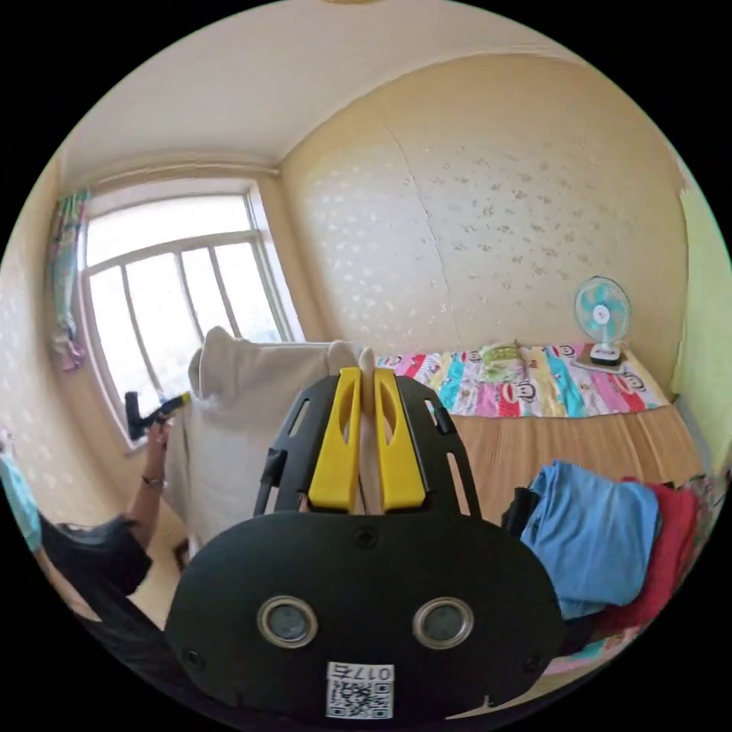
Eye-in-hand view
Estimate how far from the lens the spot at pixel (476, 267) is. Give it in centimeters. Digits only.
139.5
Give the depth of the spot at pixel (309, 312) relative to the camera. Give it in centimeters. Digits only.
231.1
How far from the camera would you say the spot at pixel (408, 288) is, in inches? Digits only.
70.0
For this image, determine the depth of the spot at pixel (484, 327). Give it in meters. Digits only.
1.568
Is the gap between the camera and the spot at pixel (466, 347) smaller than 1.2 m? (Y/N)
N.
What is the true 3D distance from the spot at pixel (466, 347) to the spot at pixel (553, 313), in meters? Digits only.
0.792
